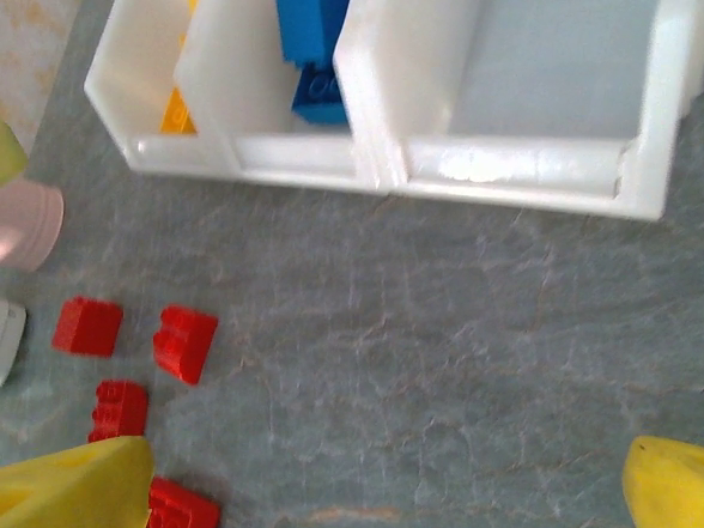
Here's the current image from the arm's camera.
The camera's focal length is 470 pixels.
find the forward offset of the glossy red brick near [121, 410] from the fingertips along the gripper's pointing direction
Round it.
Roughly 18 cm.

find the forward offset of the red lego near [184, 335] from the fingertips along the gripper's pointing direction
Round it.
Roughly 19 cm.

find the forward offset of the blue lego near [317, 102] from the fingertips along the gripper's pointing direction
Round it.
Roughly 23 cm.

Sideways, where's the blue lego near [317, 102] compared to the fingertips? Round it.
Left 4 cm.

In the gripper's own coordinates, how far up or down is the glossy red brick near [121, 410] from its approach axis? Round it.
Down 15 cm.

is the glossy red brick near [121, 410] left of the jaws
Yes.

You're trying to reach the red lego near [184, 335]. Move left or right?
Left.

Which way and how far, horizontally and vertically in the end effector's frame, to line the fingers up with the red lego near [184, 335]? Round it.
Left 13 cm; down 9 cm.

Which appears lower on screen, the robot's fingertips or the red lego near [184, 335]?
The robot's fingertips.

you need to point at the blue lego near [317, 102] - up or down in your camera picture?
Up.

